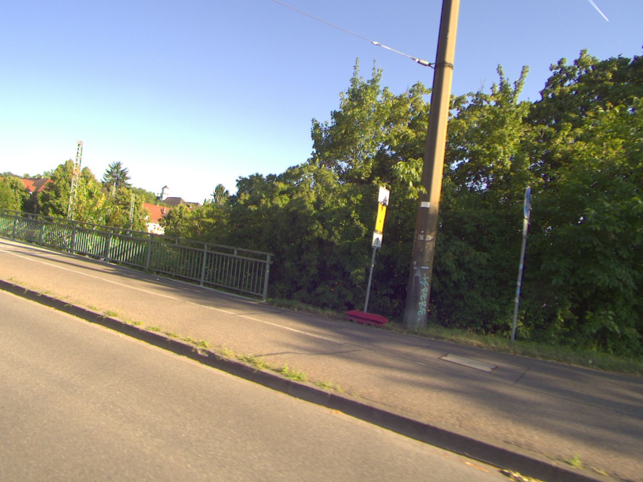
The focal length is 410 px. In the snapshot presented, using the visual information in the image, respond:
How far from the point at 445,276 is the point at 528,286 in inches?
73.8

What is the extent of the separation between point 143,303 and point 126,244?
636 cm

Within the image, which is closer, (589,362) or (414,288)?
(589,362)

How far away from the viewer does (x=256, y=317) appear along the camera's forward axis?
7.89 m

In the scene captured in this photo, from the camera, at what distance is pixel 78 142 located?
34.3 m

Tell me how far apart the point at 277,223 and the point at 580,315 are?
334 inches

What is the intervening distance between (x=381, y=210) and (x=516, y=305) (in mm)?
3589

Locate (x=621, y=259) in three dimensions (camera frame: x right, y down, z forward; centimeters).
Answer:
(729, 44, 1018)

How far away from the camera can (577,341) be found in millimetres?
9127

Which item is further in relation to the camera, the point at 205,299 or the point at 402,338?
the point at 205,299

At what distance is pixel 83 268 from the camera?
11955 millimetres

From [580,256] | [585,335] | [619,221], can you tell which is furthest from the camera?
[585,335]

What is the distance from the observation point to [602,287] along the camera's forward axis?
906 centimetres

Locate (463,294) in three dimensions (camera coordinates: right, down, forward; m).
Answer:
(3.42, 1.24, 9.96)

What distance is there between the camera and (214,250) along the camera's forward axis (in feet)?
40.9

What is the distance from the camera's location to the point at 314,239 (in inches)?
373

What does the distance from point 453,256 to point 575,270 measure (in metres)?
2.86

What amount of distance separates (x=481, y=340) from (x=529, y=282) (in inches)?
102

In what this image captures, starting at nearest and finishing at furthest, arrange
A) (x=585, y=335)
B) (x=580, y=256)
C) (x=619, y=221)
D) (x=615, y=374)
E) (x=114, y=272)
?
(x=615, y=374) → (x=619, y=221) → (x=580, y=256) → (x=585, y=335) → (x=114, y=272)

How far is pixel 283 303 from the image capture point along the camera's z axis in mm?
9952

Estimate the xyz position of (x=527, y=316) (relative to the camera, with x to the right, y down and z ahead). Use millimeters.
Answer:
(4858, 1721, 9742)

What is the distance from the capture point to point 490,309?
955 centimetres
